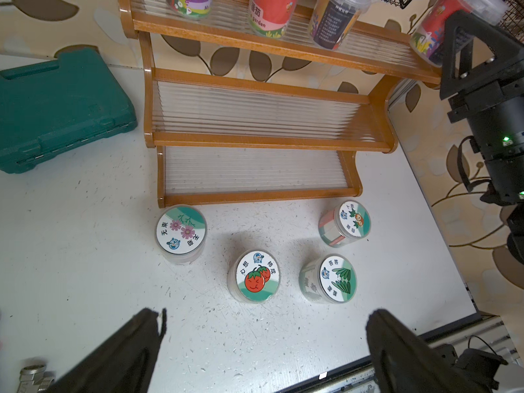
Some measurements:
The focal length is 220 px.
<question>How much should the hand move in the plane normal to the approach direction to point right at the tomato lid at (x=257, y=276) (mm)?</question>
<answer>left: 13 millimeters, down: 189 millimeters</answer>
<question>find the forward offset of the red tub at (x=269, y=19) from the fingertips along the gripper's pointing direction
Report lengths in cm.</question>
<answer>about 26.9 centimeters</answer>
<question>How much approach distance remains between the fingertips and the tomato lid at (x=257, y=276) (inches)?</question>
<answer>about 8.2 inches</answer>
